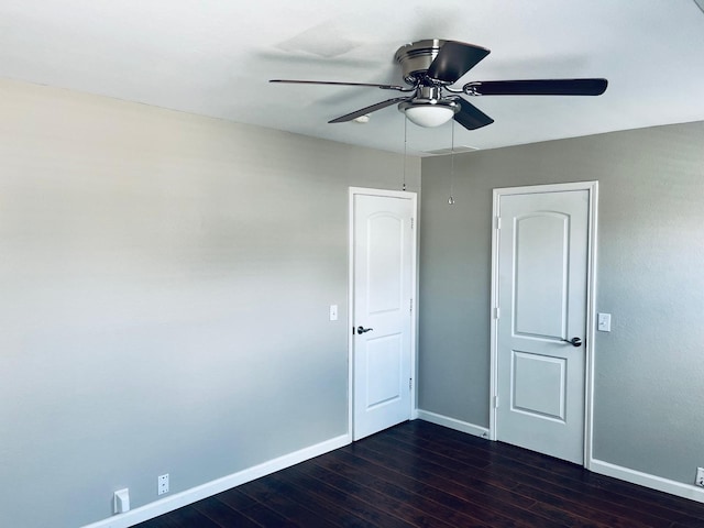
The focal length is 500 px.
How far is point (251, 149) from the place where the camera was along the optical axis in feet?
11.4

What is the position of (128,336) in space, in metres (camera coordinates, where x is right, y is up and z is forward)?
(-1.29, -0.42, 2.90)

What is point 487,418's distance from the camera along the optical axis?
432 cm

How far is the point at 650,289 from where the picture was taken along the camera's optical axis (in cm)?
341

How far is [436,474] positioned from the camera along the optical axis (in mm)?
3672

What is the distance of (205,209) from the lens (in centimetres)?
323

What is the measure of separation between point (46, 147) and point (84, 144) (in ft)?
0.60

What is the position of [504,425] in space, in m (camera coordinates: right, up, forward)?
(1.28, -1.35, 4.22)

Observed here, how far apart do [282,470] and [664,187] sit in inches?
131

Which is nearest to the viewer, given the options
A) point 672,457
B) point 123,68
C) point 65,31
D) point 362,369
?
point 65,31

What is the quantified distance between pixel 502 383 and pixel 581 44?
2924mm

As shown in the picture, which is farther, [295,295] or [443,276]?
[443,276]

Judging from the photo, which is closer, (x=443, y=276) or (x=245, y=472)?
(x=245, y=472)

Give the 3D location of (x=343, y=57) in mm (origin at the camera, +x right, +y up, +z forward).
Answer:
(-36, 892, 2170)

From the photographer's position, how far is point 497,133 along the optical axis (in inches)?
144

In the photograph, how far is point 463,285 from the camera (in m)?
4.46

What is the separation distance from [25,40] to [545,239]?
3.48 m

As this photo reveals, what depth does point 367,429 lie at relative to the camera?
4352 mm

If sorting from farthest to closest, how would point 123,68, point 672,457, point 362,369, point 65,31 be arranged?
1. point 362,369
2. point 672,457
3. point 123,68
4. point 65,31

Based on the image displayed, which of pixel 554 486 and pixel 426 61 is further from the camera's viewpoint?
pixel 554 486

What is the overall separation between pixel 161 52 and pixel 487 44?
136 centimetres

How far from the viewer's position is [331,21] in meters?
1.82

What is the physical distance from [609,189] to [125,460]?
3.64 meters
